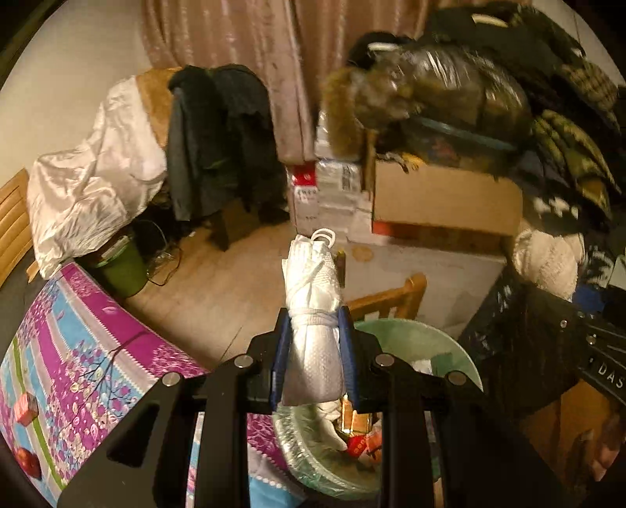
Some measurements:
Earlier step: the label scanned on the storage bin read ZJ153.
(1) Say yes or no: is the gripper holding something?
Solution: Yes, it is.
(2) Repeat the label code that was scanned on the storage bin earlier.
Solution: The scanned label code was ZJ153.
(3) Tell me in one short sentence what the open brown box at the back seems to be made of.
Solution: It seems to be made of cardboard.
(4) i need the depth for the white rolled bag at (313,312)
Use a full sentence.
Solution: As far as I can tell, the white rolled bag at (313,312) is 4.1 inches from the camera.
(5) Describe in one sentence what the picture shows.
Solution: A black gripper holds a white rolled-up bundle over a lined bin in a cluttered room with a colourful floral cover on the left and piles of clothes and boxes at the back.
